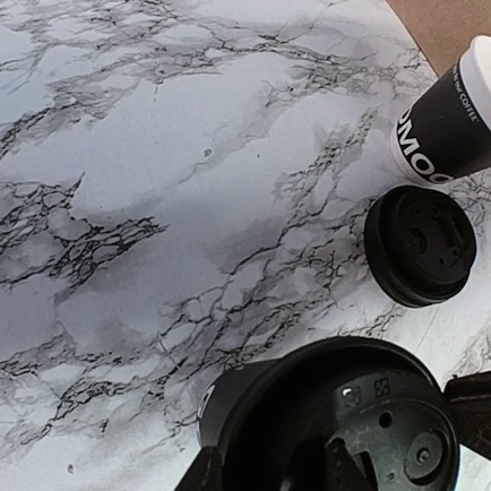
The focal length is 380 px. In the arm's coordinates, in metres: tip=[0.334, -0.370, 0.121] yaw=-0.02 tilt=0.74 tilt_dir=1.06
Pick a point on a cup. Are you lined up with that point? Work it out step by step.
Cup: pixel (484, 117)
Going straight down, the gripper lands at: (273, 461)
Offset right in the picture ≈ 0.151 m
Offset up in the picture ≈ 0.159 m
Picture right, in the arm's axes = (cos(yaw), sin(yaw)) = (cos(-0.02), sin(-0.02)) = (1.000, -0.020)
Picture up, in the arm's axes = (-sin(yaw), cos(yaw)) = (0.020, 1.000)
Move = offset right × picture right + offset up × picture up = 0.151 × (1.000, -0.020) + 0.159 × (0.020, 1.000) = (0.154, 0.156) m
New position = tip + move = (0.334, -0.370) + (0.154, 0.156) = (0.488, -0.214) m
Distance to move = √(0.154² + 0.156²) = 0.219 m
Lined up (within 0.02 m)? 0.219 ≥ 0.02, so no
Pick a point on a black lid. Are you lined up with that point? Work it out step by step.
Black lid: pixel (419, 239)
Going straight down, the gripper lands at: (273, 461)
Offset right in the picture ≈ 0.146 m
Offset up in the picture ≈ 0.098 m
Picture right, in the arm's axes = (cos(yaw), sin(yaw)) = (cos(-0.02), sin(-0.02)) = (1.000, -0.020)
Picture up, in the arm's axes = (-sin(yaw), cos(yaw)) = (0.020, 1.000)
Move = offset right × picture right + offset up × picture up = 0.146 × (1.000, -0.020) + 0.098 × (0.020, 1.000) = (0.148, 0.095) m
New position = tip + move = (0.334, -0.370) + (0.148, 0.095) = (0.482, -0.275) m
Distance to move = √(0.148² + 0.095²) = 0.176 m
Lined up (within 0.02 m)? 0.176 ≥ 0.02, so no
